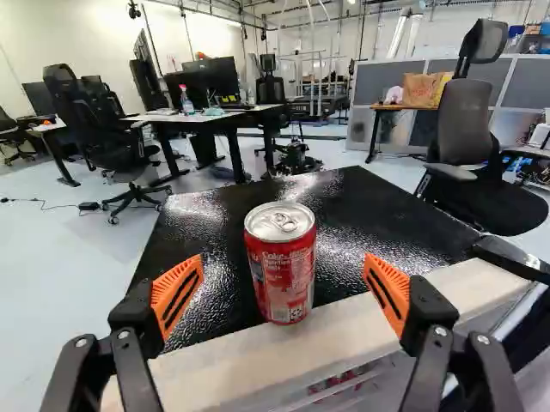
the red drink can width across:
5.2 cm.
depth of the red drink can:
14.8 cm.
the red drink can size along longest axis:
11.2 cm.
